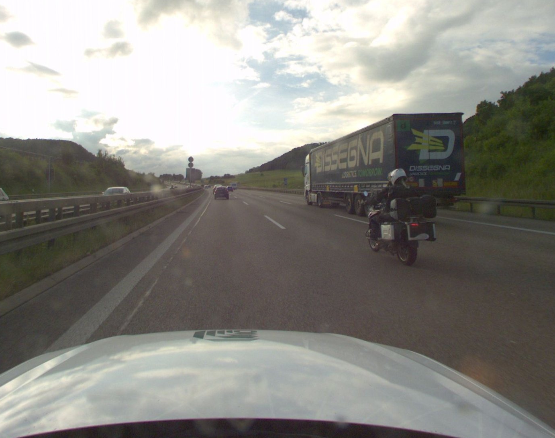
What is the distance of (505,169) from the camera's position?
2976 centimetres

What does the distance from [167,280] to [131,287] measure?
69 cm

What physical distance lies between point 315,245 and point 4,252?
6906 millimetres

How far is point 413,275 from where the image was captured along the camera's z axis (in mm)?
6903

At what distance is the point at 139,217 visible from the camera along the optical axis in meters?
15.6

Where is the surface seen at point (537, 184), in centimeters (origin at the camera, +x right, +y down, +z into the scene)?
(1492, -212, 2530)

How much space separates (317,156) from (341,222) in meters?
10.7

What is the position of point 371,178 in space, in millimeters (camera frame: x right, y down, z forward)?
(3831, -1762, 17270)

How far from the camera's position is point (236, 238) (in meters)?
11.4

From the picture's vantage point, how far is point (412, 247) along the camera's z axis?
696 centimetres

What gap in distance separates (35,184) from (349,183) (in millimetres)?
50206

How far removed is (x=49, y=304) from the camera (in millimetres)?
4854

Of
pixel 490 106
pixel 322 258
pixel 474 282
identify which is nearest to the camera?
pixel 474 282

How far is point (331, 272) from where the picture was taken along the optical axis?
7.06m

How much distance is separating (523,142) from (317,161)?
18.9 m

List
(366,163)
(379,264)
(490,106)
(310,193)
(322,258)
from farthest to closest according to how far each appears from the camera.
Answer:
1. (490,106)
2. (310,193)
3. (366,163)
4. (322,258)
5. (379,264)

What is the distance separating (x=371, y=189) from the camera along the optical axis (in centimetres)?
1750

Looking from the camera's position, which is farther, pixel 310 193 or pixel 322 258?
pixel 310 193

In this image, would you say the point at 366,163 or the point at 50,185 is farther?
the point at 50,185

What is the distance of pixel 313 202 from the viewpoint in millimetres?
28338

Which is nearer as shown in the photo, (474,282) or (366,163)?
(474,282)

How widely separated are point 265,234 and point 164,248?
12.5 feet

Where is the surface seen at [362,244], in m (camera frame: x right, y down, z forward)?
(2.05, 0.60, 10.41)
